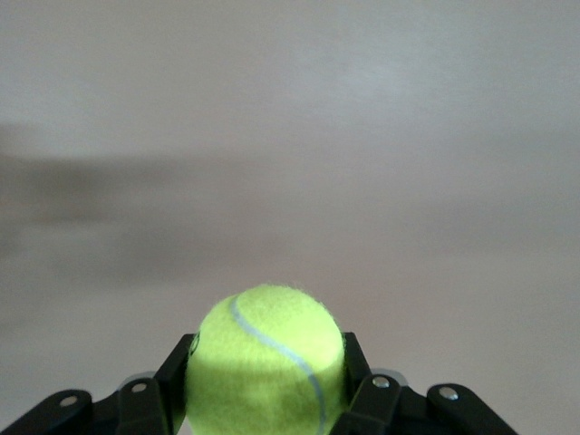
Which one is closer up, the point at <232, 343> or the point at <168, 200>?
Looks like the point at <232, 343>.
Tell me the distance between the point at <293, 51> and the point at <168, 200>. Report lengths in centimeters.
Best guess: 21.4 cm.
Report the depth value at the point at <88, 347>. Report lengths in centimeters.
Around 44.3 cm.
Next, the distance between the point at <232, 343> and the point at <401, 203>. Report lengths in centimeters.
About 34.7 cm.
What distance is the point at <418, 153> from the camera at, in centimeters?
Its depth is about 40.9 cm.
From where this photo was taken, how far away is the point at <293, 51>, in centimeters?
Estimated at 36.9 cm.
